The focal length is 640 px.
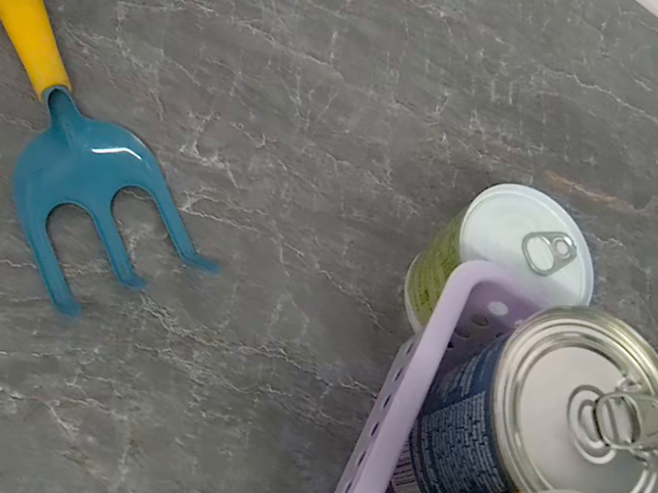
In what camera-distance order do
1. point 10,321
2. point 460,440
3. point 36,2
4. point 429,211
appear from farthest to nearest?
point 429,211 → point 36,2 → point 10,321 → point 460,440

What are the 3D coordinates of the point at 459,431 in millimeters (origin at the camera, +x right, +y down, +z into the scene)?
(49, 67, 238)

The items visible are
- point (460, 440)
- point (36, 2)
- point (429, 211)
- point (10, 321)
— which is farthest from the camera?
point (429, 211)

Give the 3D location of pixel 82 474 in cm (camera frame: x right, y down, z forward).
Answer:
(-10.9, 9.5, 26.9)

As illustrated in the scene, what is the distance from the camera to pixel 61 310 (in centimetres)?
29.2

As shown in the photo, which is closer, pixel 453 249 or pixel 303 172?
pixel 453 249

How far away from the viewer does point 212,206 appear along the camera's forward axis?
344 millimetres

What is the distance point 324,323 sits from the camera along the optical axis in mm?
339

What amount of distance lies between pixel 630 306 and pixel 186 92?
298 millimetres

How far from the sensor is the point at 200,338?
31.2cm

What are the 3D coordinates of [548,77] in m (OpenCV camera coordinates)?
(0.150, -0.104, 0.473)

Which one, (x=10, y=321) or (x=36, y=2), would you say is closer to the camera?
(x=10, y=321)

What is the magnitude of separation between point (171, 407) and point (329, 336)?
90mm

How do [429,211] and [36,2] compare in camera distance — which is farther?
[429,211]

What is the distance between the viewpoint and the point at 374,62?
1.389ft

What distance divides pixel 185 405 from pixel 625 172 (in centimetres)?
33.8

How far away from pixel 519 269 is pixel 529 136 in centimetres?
15.3

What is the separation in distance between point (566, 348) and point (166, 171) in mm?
214

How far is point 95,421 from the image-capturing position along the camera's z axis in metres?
0.280

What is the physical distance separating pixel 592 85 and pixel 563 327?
29.2cm

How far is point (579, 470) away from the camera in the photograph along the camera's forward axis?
0.735 ft

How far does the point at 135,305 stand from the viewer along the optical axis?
308 millimetres

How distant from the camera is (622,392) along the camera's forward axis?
239mm
